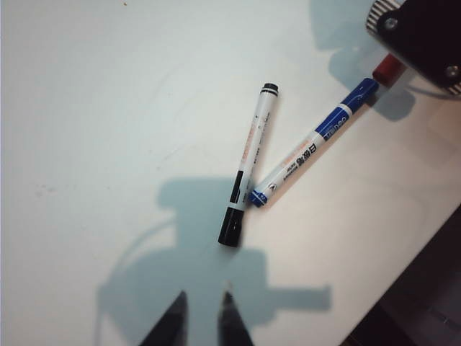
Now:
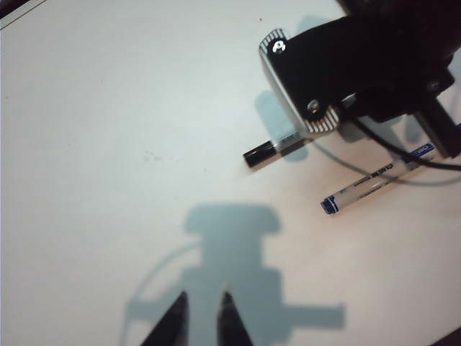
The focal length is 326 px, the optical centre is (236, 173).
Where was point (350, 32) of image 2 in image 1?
moved
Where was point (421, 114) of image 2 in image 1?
moved
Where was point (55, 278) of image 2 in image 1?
out of view
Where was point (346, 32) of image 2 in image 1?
moved
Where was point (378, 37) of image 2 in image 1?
moved
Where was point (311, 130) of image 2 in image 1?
moved
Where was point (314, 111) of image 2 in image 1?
moved
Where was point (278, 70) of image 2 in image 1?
moved
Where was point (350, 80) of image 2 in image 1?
moved
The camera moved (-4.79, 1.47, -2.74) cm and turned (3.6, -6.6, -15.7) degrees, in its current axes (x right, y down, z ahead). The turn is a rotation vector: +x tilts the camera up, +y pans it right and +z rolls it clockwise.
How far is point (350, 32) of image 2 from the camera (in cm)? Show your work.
Match in image 1: it moved, so can't triangulate
Depth ≈ 19.4 cm
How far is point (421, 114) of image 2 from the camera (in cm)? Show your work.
Match in image 1: it moved, so can't triangulate
Depth ≈ 22.0 cm
